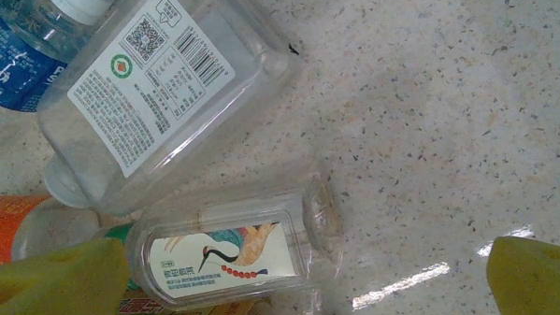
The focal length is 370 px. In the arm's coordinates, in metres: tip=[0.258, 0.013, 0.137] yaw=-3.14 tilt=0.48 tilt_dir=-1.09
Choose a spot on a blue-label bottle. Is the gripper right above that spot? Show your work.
Blue-label bottle: pixel (28, 50)
Going straight down, the gripper lands at: (355, 170)
Error right in the image: about -0.173 m
Error up in the image: about 0.070 m
Image right, in the arm's axes = (cos(yaw), sin(yaw)) = (cos(-3.14), sin(-3.14)) = (-1.000, -0.002)
Image up, in the arm's axes = (-sin(yaw), cos(yaw)) = (0.002, -1.000)
Move = error right * image right + error up * image up = -0.173 * (-1.000, -0.002) + 0.070 * (0.002, -1.000) = (0.173, -0.070) m
New position = tip + move = (0.258, 0.013) + (0.173, -0.070) = (0.431, -0.057) m
Length of the move = sqrt(0.173^2 + (-0.070)^2) = 0.187 m
Lined up (within 0.02 m)? 0.187 >= 0.02, so no
